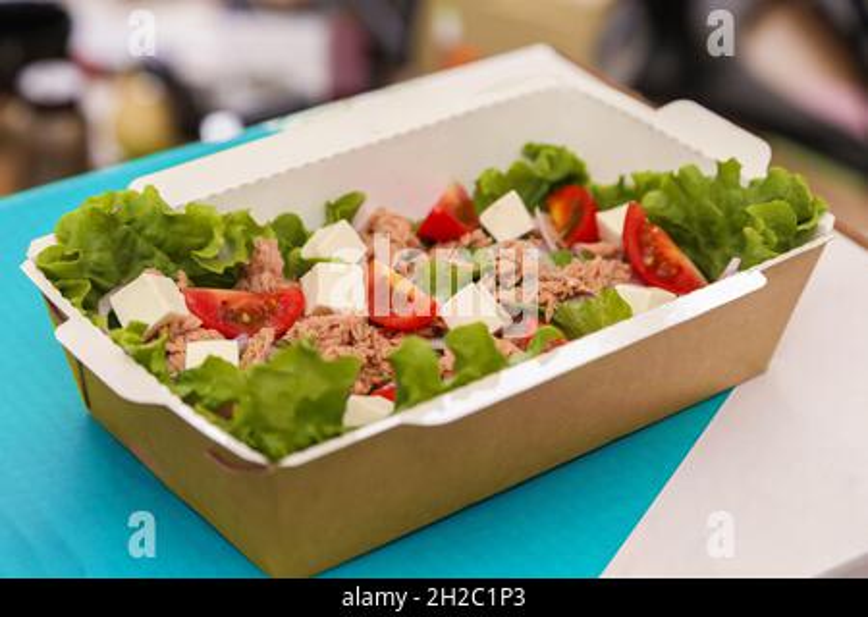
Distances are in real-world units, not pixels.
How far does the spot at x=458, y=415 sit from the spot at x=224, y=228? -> 11.7 centimeters.
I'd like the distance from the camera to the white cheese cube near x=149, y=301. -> 53.2 centimeters.
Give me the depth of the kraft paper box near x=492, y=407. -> 49.4 centimeters.
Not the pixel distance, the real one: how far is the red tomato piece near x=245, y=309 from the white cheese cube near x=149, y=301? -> 3.4 centimeters.
